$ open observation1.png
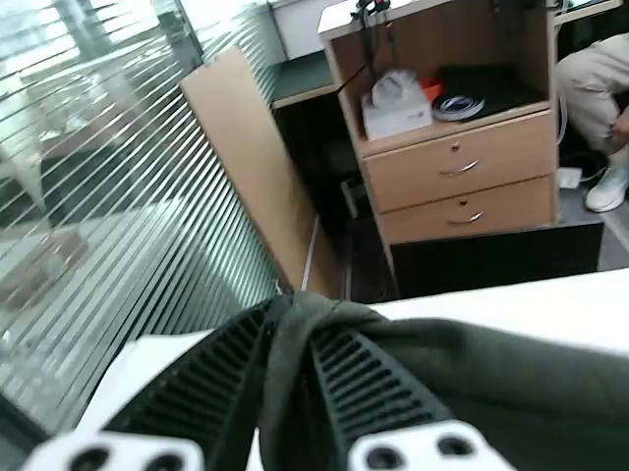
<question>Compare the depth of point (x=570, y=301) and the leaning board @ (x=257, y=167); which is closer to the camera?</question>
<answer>It's point (x=570, y=301).</answer>
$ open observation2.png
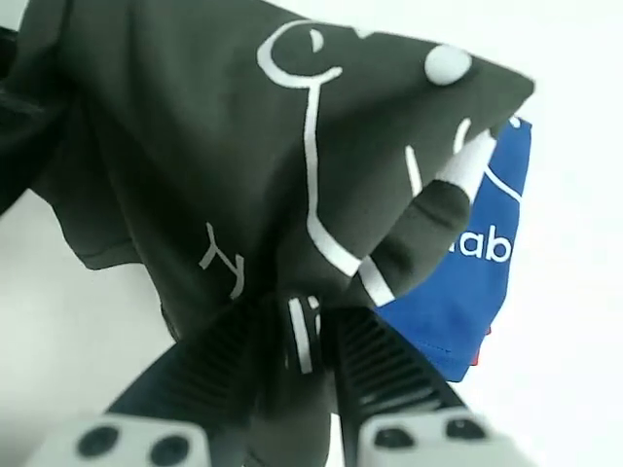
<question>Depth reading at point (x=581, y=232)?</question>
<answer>The camera is 0.30 m from point (x=581, y=232).</answer>
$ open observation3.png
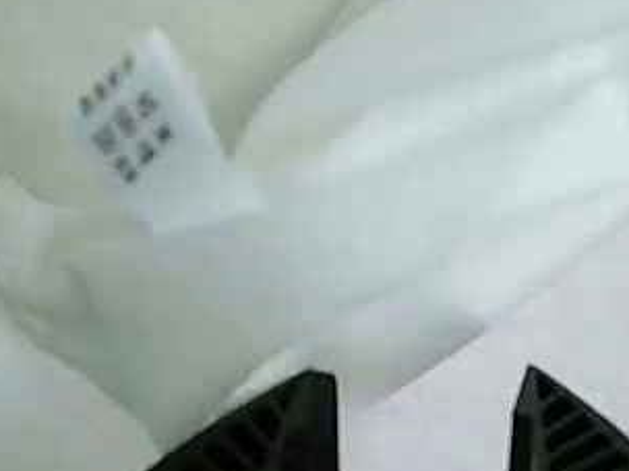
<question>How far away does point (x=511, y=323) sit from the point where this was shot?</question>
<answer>Depth: 0.16 m.</answer>
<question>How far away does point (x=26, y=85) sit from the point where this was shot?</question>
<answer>Estimated at 0.13 m.</answer>
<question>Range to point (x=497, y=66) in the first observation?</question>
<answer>1.50 m.</answer>
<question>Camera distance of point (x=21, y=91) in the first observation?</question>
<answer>0.70 m.</answer>
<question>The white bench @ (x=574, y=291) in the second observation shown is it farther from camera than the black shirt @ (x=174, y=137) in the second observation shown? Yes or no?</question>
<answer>Yes.</answer>
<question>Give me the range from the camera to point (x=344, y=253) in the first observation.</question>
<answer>It's 2.04 m away.</answer>
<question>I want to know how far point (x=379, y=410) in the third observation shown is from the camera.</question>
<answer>About 0.17 m from the camera.</answer>
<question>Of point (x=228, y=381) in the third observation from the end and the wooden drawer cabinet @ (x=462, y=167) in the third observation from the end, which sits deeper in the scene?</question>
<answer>The wooden drawer cabinet @ (x=462, y=167) in the third observation from the end is further.</answer>
